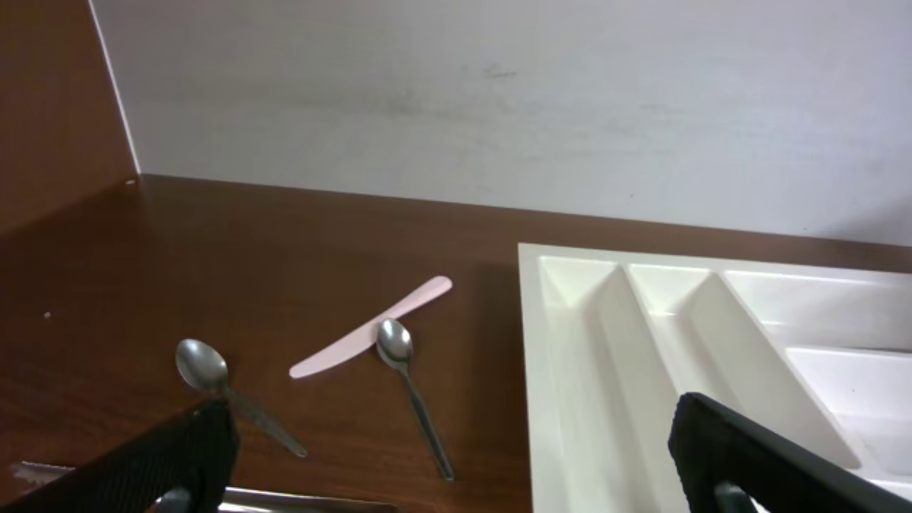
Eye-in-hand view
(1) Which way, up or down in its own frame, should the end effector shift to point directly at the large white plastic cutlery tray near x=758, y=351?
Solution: down
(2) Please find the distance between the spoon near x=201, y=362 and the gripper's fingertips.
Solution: about 28.9 cm
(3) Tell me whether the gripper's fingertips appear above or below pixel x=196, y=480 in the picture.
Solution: above
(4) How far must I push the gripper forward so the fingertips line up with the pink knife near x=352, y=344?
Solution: about 22.9 cm
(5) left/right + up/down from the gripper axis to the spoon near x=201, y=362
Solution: left by 17.8 cm, down by 13.4 cm
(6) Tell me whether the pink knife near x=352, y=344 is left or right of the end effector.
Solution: left
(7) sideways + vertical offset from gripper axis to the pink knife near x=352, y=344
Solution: left by 8.4 cm, down by 15.1 cm
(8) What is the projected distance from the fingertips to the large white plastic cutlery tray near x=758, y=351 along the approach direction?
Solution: about 19.5 cm
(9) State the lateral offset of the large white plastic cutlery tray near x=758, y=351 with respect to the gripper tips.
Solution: right by 21.5 cm
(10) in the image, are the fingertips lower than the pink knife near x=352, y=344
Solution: yes
